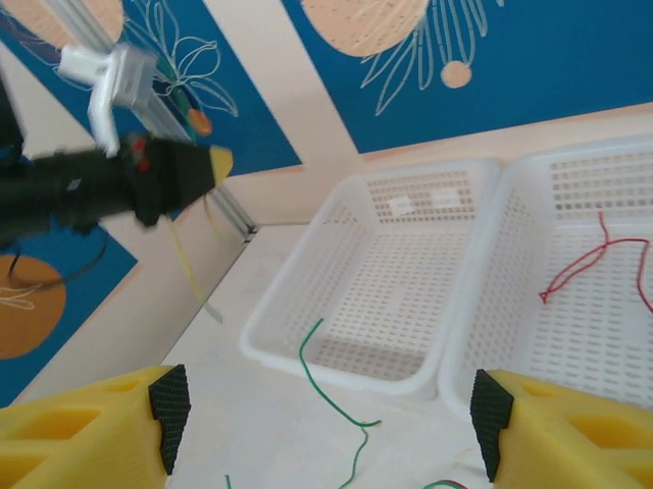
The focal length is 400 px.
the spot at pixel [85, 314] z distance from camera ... 70.8 cm
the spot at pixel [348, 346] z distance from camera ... 54.4 cm
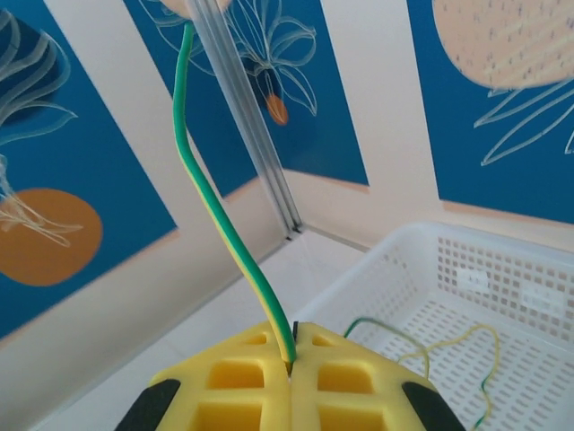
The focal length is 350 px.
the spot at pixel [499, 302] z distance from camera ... 41.7 cm
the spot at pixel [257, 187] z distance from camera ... 78.1 cm
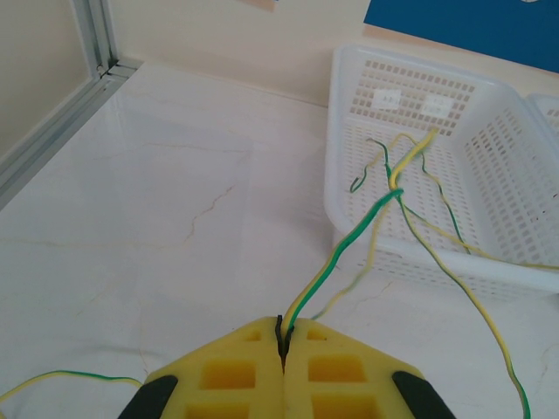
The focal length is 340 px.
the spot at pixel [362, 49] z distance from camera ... 47.5 cm
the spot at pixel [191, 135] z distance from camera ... 45.0 cm
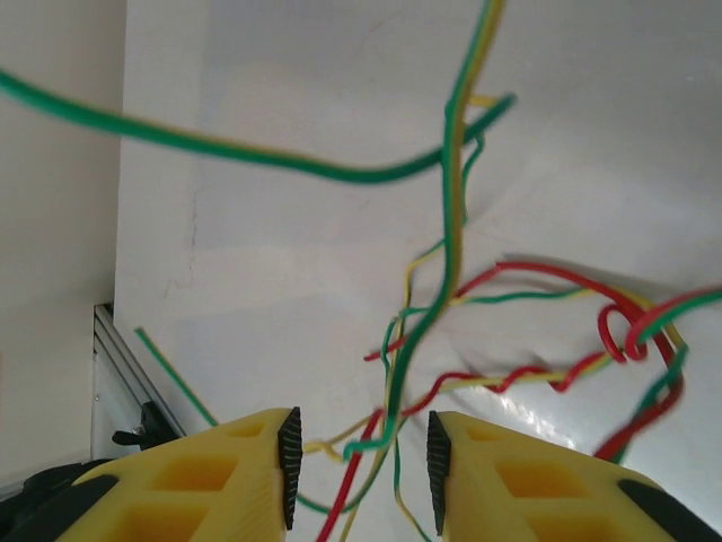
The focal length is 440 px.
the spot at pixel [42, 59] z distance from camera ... 48.2 cm
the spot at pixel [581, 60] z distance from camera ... 15.4 cm
